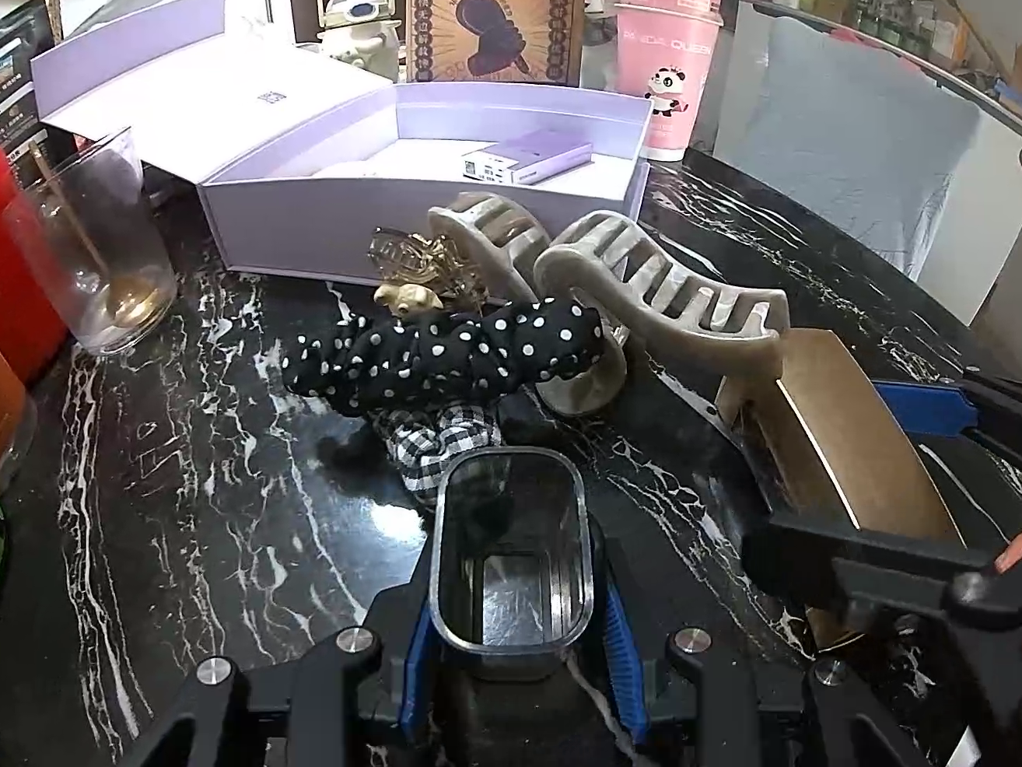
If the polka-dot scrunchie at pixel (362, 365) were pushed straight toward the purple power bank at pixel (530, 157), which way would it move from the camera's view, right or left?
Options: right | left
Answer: right
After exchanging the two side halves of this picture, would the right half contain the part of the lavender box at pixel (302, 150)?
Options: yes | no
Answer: yes
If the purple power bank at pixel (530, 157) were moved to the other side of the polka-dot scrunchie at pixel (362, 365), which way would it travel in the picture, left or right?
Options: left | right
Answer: left
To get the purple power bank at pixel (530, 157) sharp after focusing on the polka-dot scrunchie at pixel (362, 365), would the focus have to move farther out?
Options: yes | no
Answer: yes
